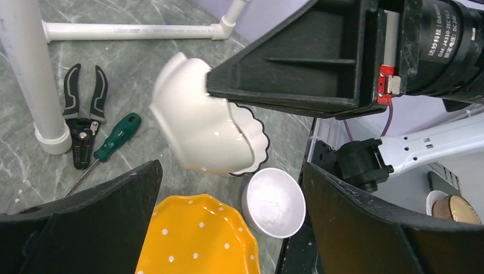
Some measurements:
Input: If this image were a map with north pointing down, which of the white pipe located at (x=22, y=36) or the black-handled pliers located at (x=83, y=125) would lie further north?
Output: the black-handled pliers
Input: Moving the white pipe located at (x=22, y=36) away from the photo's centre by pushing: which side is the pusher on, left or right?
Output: right
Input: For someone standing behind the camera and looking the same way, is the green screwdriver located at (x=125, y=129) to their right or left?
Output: left
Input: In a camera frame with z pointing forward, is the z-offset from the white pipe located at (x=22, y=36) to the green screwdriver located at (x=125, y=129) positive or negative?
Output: positive
